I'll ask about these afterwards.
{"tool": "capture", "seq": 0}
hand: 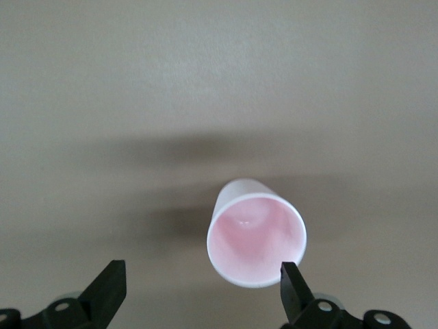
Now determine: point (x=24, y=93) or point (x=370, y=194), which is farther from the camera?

Point (x=370, y=194)

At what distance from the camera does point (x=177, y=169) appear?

264 millimeters

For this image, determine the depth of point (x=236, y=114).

256 millimeters

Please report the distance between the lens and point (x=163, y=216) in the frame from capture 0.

273 millimeters

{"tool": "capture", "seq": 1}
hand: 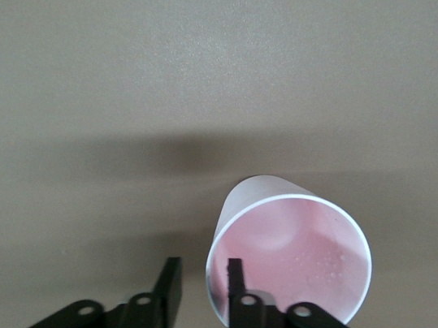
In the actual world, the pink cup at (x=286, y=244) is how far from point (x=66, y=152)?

155 millimeters

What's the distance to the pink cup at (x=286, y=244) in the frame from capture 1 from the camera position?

200 millimeters

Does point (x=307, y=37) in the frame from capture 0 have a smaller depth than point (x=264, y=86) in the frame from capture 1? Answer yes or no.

No

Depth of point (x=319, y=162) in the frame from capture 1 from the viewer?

215 millimeters

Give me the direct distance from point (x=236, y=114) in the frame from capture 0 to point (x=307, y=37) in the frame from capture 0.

96 millimeters

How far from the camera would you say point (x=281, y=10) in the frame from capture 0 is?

239 millimeters

